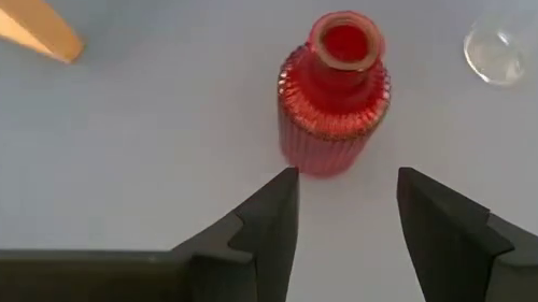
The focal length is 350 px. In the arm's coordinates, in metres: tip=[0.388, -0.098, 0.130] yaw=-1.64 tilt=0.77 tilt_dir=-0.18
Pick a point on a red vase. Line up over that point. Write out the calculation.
Red vase: at (334, 97)
Where the gripper would land: (310, 229)
Error right in the image ≈ 0.000 m
Error up in the image ≈ 0.042 m
Image right, in the arm's axes = (cos(yaw), sin(yaw)) = (cos(-1.64), sin(-1.64)) = (-0.069, -0.998)
Image up, in the arm's axes = (-sin(yaw), cos(yaw)) = (0.998, -0.069)
Move = error right × image right + error up × image up = 0.000 × (-0.069, -0.998) + 0.042 × (0.998, -0.069) = (0.042, -0.003) m
Goal = tip + move = (0.388, -0.098) + (0.042, -0.003) = (0.430, -0.101) m
Length of the move = √(0.042² + (-0.003)²) = 0.042 m
Lined up already (within 0.02 m)? 0.042 ≥ 0.02, so no
